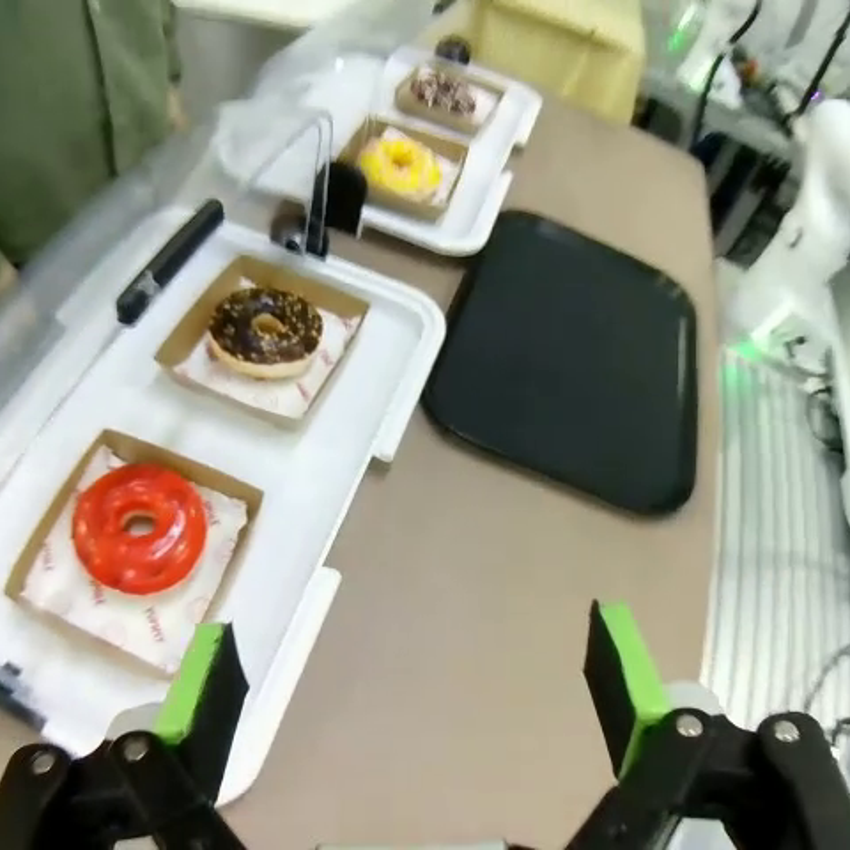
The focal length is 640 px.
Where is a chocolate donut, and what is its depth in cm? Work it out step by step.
Location: (264, 335)
Edges: (211, 324), (320, 342)
Span in the image = √((320 − 211)² + (342 − 324)²) = 110 px
Physical span ≈ 9.1 cm
Distance = focal length × physical span / span in the image = 640 × 9.1 / 110 = 52.9 cm
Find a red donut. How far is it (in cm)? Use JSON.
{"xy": [135, 562], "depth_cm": 38.3}
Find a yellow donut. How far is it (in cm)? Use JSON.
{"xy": [402, 167], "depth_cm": 67.9}
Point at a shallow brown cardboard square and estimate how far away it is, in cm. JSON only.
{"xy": [126, 447], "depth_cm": 43.7}
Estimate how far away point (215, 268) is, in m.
0.57
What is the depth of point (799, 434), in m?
0.80
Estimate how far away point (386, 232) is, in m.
0.65
